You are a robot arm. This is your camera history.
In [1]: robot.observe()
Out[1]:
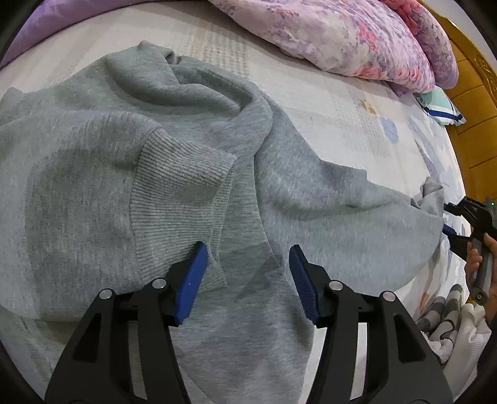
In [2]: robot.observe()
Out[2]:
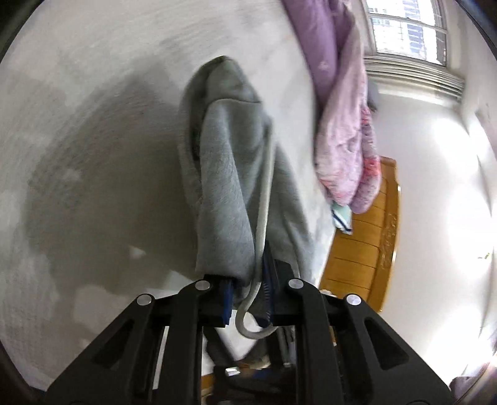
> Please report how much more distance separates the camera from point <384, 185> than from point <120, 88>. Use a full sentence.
From the camera, point <384, 185> is more distant than point <120, 88> by 134.8cm.
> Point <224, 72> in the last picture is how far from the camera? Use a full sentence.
From the lens, point <224, 72> in the last picture is about 10.6cm away.
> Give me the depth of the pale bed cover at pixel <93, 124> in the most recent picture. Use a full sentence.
The pale bed cover at pixel <93, 124> in the most recent picture lies at roughly 10.7cm from the camera.
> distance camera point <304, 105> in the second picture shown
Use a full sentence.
The picture puts point <304, 105> in the second picture shown at a depth of 48.2cm.
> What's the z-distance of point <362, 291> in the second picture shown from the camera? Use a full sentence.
Point <362, 291> in the second picture shown lies at roughly 113.8cm from the camera.
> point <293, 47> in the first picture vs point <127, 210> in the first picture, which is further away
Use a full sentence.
In terms of distance to the camera, between point <293, 47> in the first picture and point <127, 210> in the first picture the larger belongs to point <293, 47> in the first picture.
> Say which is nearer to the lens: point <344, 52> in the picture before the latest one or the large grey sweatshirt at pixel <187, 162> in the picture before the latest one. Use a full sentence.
Between point <344, 52> in the picture before the latest one and the large grey sweatshirt at pixel <187, 162> in the picture before the latest one, the one closer to the camera is the large grey sweatshirt at pixel <187, 162> in the picture before the latest one.
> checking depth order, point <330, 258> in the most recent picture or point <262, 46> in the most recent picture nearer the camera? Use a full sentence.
The nearer to the camera, of point <330, 258> in the most recent picture and point <262, 46> in the most recent picture, is point <262, 46> in the most recent picture.
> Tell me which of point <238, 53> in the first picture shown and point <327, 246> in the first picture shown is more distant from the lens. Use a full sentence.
Looking at point <238, 53> in the first picture shown and point <327, 246> in the first picture shown, the one further back is point <238, 53> in the first picture shown.
